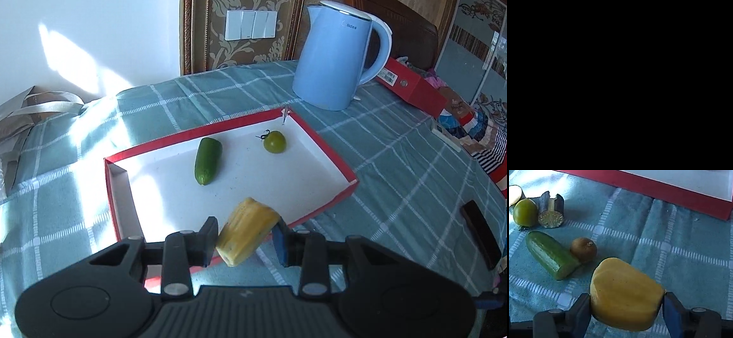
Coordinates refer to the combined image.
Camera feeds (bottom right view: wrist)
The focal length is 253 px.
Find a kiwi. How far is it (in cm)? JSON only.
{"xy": [584, 249], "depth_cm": 27.4}
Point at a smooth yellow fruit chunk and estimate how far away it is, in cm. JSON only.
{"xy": [626, 299], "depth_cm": 13.5}
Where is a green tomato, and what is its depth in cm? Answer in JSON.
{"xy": [525, 212], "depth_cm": 29.8}
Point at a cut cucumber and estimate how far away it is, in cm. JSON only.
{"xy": [551, 254], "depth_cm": 25.9}
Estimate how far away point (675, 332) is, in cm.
10.0
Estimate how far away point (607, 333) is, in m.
0.237
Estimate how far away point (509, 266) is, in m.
0.276
